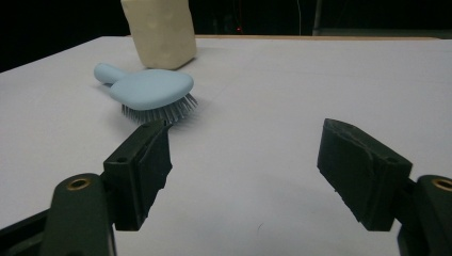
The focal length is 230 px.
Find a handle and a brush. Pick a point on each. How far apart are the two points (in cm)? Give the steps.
Handle: at (109, 74), depth: about 32.4 cm
Brush: at (151, 91), depth: about 21.6 cm
Offset across the image: about 10.3 cm
Depth offset = 32.4 - 21.6 = 10.8 cm
Distance = sqrt(offset across the image^2 + depth offset^2) = sqrt(10.3^2 + 10.8^2) = 14.9 cm
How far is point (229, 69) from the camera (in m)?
0.352
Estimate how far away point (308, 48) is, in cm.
38.7
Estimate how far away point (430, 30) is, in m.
1.248
